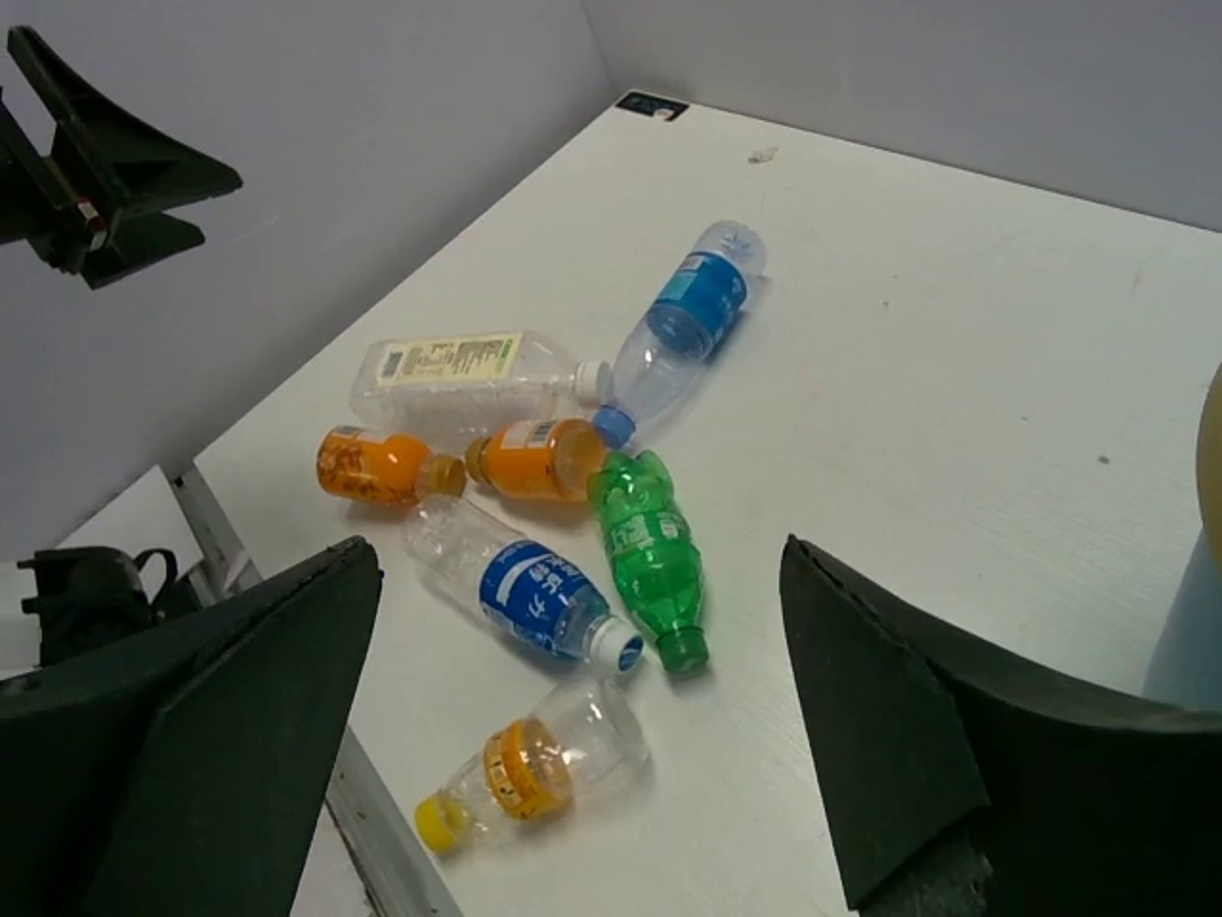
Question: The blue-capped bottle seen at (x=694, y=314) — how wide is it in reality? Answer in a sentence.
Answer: Edge to edge, the blue-capped bottle seen at (x=694, y=314) spans 6.2 centimeters.

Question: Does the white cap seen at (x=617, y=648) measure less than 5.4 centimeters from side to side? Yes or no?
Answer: yes

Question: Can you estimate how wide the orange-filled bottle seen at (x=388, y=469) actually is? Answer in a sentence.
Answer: Width-wise, the orange-filled bottle seen at (x=388, y=469) comes in at 6.0 centimeters.

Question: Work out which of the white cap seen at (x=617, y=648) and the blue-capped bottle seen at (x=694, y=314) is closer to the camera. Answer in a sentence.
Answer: Of the white cap seen at (x=617, y=648) and the blue-capped bottle seen at (x=694, y=314), nearest the camera position is the white cap.

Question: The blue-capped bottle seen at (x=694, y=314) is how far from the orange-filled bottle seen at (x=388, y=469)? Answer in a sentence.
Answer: The direct distance between the orange-filled bottle seen at (x=388, y=469) and the blue-capped bottle seen at (x=694, y=314) works out to 28.1 centimeters.

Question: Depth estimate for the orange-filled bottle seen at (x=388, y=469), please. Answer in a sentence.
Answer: Measured from the camera, the orange-filled bottle seen at (x=388, y=469) is 62.1 centimeters away.

